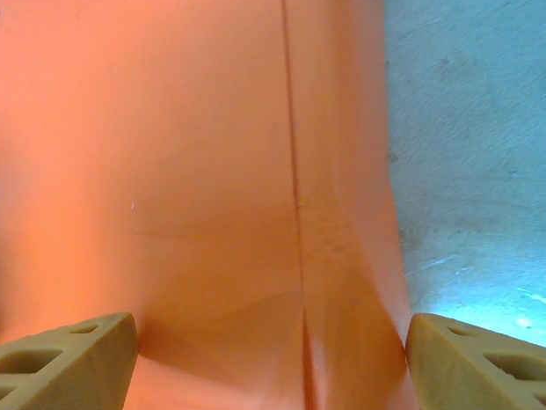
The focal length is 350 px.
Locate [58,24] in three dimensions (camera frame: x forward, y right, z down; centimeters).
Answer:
(11.7, -7.3, -6.2)

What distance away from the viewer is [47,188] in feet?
0.39

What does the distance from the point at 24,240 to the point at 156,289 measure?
0.178ft

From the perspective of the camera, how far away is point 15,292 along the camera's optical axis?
0.12 m

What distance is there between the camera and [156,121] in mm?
114

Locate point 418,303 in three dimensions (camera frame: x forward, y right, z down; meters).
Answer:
(0.135, 0.057, 0.039)

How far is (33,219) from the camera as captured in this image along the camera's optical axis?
0.395 feet

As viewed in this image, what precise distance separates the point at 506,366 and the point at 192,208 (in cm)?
9.0

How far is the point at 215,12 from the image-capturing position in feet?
0.37

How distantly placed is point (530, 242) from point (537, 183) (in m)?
0.02

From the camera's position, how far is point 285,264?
0.351 feet

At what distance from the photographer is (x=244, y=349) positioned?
0.11 metres

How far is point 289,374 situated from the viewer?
0.342 feet

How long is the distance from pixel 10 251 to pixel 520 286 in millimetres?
181

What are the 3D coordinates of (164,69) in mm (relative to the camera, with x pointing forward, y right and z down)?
(115, -36, -45)

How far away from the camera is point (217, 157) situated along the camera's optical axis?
0.11 meters

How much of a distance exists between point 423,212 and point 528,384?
7.5 centimetres

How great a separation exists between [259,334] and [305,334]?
0.046 feet
